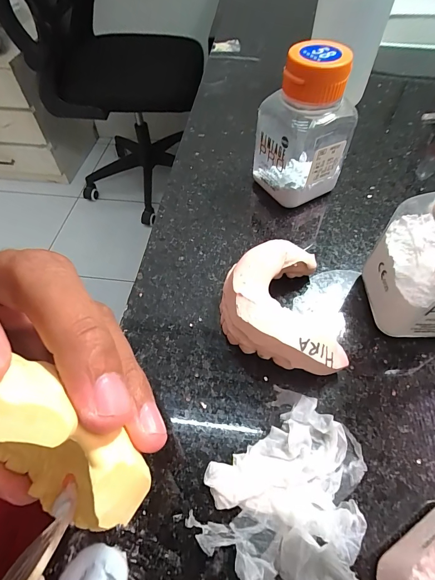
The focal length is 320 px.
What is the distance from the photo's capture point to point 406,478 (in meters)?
0.114

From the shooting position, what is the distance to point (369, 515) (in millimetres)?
109

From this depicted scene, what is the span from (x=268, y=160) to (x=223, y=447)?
14.7cm

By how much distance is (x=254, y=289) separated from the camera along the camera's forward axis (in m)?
0.134

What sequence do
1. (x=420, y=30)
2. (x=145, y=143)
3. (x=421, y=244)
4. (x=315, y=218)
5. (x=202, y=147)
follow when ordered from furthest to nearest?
1. (x=145, y=143)
2. (x=420, y=30)
3. (x=202, y=147)
4. (x=315, y=218)
5. (x=421, y=244)

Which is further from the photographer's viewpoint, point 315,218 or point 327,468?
point 315,218

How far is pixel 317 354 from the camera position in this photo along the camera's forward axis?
119 mm

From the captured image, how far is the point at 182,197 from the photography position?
19.9 cm

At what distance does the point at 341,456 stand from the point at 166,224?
14.3 cm

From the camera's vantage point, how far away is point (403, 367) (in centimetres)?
13.7

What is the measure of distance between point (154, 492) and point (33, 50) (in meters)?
1.128

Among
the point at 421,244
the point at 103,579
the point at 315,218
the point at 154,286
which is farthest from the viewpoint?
the point at 315,218

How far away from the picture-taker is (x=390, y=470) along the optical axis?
0.116 m

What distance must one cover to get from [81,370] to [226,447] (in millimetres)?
69

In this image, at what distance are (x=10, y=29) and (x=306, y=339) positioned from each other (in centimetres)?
111.6

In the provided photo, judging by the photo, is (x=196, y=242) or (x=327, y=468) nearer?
(x=327, y=468)

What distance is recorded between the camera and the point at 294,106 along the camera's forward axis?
153 millimetres

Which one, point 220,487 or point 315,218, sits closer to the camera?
point 220,487

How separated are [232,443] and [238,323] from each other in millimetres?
46

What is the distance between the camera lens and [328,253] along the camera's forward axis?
17.2 cm

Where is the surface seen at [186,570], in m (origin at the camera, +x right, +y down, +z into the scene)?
(-0.010, 0.089, 0.101)

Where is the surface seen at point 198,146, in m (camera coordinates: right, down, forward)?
(-0.014, -0.103, 0.230)

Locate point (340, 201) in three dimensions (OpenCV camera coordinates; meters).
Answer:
(0.074, -0.053, 0.194)
